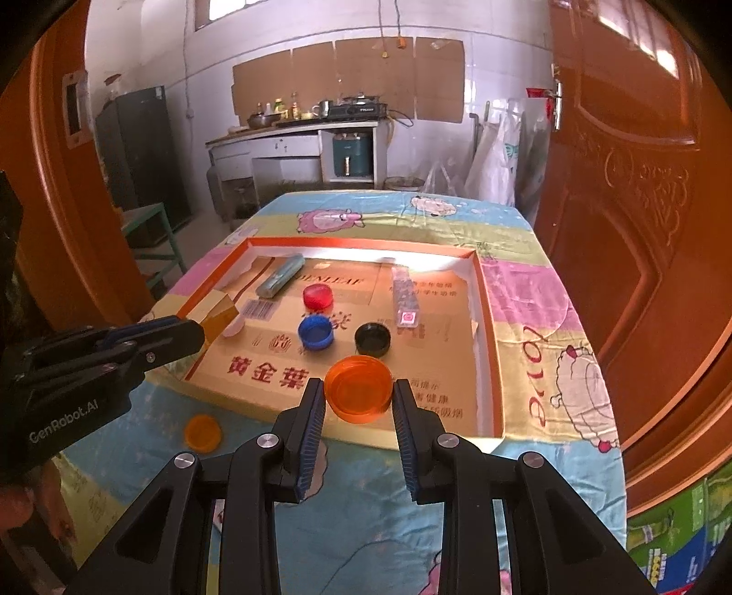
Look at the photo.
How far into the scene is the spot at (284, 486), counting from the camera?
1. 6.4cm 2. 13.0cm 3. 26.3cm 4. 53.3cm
1

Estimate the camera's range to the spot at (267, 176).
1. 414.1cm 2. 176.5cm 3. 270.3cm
2

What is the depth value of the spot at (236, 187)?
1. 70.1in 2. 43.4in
1

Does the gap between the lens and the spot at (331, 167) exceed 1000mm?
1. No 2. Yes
2

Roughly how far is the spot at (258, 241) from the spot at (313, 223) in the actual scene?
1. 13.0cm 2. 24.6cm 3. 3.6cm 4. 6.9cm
1

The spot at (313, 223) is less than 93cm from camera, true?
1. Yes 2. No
1

